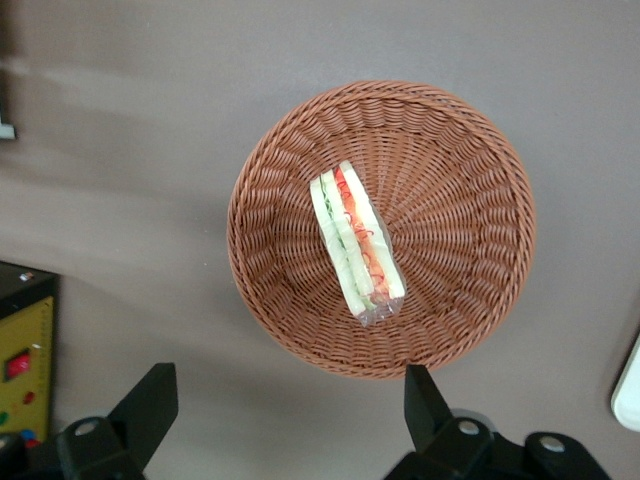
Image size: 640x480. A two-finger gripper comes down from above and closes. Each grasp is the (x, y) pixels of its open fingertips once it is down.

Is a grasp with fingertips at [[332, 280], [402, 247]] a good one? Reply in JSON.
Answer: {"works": true}

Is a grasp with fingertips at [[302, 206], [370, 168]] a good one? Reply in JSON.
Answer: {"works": false, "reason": "off_balance"}

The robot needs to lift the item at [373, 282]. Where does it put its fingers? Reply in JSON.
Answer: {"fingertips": [[322, 265], [396, 230]]}

